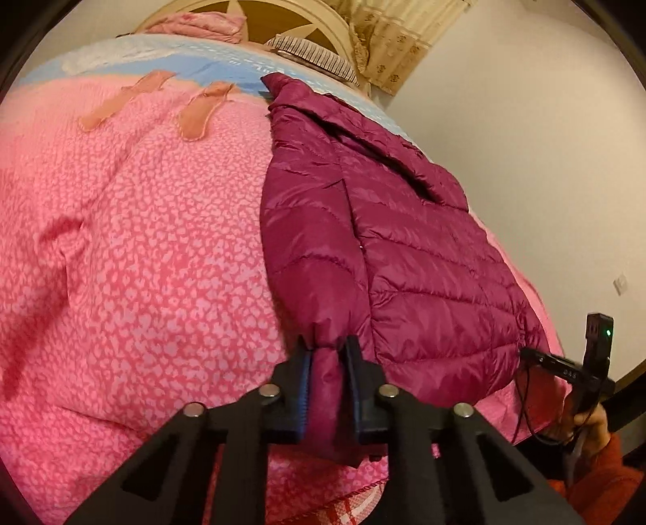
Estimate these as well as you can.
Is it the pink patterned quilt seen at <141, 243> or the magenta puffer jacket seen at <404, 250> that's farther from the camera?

magenta puffer jacket

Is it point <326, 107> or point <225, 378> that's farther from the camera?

point <326, 107>

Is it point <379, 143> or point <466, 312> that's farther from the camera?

point <379, 143>

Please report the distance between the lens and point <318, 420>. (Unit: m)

0.087

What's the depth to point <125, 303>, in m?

0.080

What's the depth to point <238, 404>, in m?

0.068

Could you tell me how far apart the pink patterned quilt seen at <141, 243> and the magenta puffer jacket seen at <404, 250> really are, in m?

0.170

